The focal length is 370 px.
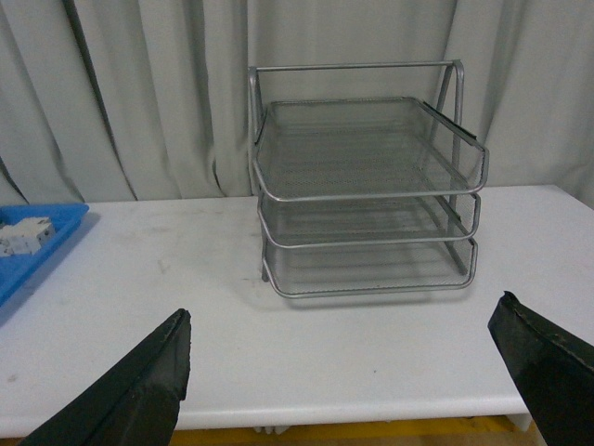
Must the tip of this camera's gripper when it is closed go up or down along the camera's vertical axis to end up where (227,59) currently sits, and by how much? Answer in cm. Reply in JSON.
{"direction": "up", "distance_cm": 28.1}

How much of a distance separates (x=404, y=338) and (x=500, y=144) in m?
0.449

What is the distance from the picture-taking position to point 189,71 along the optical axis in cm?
58.4

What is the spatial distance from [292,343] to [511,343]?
13.92 inches

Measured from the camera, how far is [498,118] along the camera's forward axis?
632 mm

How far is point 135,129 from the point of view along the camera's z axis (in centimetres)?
64.9

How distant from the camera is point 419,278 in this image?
51.8 centimetres

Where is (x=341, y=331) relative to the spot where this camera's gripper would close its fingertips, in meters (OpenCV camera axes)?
(0.044, 0.101, 0.339)

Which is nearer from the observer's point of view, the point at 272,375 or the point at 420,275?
the point at 272,375

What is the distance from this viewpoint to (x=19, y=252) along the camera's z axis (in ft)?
1.947

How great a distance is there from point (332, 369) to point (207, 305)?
18.8cm

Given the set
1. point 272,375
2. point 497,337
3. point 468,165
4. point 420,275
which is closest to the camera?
point 497,337

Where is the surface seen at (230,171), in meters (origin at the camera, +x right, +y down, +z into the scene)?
(-0.125, -0.104, 0.689)

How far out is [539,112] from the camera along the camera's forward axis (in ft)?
2.102

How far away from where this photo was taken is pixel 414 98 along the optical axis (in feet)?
2.107

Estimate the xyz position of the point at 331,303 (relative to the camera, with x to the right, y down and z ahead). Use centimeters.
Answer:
(4.5, 9.8, 48.1)

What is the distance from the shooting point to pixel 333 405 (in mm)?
359

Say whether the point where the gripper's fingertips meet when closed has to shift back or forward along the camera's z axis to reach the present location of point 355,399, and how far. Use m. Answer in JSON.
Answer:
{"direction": "forward", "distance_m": 0.263}

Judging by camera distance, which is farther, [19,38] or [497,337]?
[19,38]

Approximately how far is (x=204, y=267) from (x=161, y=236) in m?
0.128

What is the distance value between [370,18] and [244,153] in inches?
11.88

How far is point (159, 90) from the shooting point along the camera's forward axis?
23.35 inches

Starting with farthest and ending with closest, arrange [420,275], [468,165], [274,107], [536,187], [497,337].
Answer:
[536,187] → [274,107] → [420,275] → [468,165] → [497,337]

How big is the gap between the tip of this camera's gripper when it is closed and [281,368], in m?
0.325

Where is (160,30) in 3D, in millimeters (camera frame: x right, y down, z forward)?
(-204, -292, 543)

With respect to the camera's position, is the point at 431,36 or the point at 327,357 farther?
the point at 431,36

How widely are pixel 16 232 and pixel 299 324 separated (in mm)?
494
